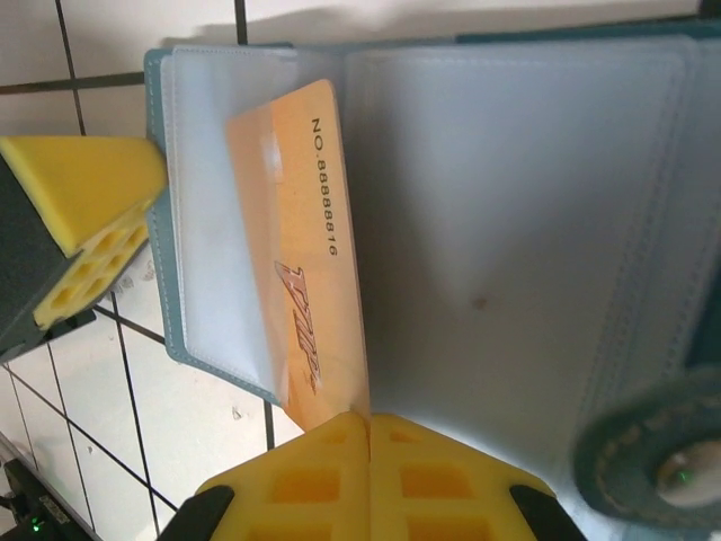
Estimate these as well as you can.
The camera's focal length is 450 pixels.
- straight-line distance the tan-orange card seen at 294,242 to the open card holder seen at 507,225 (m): 0.044
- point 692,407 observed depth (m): 0.076
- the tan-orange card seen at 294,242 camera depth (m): 0.096
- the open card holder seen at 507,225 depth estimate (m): 0.088
